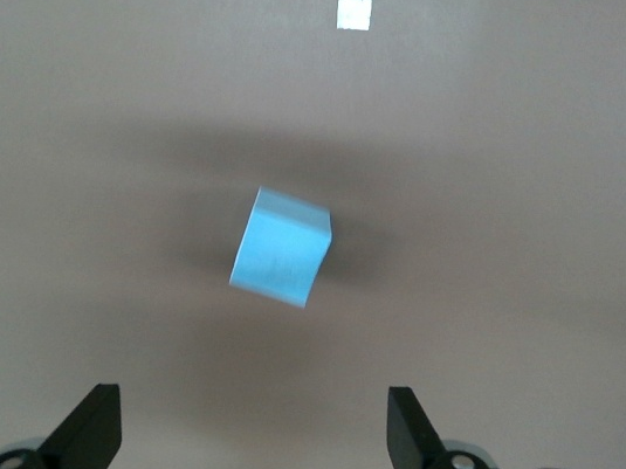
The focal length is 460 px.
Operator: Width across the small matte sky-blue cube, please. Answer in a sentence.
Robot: I'd say 6.1 centimetres.
